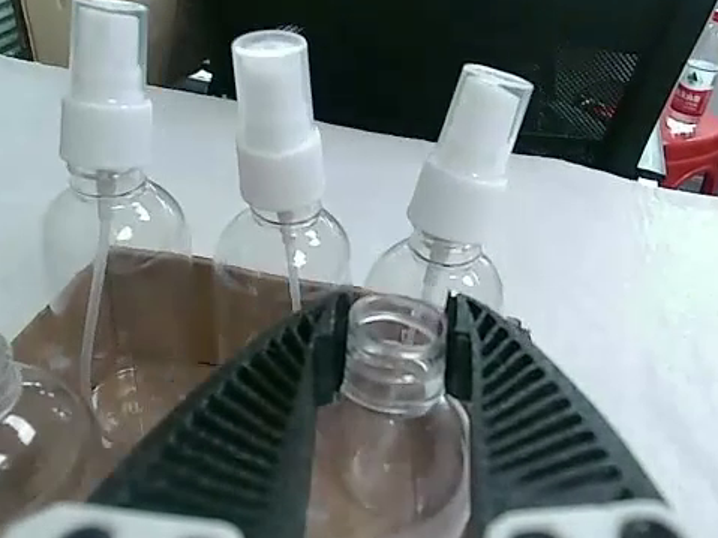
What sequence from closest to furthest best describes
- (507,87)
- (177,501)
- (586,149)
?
(177,501) → (507,87) → (586,149)

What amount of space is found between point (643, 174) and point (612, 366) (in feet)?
1.00

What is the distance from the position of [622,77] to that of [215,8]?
13.76 inches

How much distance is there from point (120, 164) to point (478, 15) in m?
0.40

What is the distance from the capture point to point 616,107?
52.2 cm

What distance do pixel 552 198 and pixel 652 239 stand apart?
2.72 inches

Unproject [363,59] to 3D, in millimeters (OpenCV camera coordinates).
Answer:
(4, -179, 571)

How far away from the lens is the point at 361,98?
60.3 centimetres

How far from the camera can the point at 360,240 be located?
0.39 meters

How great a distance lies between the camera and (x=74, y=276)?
0.635ft

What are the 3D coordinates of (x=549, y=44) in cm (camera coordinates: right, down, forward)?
(14.7, -17.5, 50.8)

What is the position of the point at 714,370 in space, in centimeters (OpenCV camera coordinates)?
(17.2, 5.0, 31.9)

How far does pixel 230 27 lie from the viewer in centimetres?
60.0

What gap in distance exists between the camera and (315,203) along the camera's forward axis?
184 millimetres

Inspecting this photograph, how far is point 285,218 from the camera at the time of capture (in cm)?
18.3

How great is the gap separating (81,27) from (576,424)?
145mm

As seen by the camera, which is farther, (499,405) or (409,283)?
(409,283)

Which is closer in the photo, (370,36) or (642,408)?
(642,408)

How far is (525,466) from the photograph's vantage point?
0.304 ft

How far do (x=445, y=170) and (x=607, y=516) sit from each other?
104 mm

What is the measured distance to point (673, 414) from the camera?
29.4 cm

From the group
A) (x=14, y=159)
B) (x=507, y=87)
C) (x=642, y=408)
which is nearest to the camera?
(x=507, y=87)

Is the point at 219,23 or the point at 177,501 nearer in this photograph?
the point at 177,501
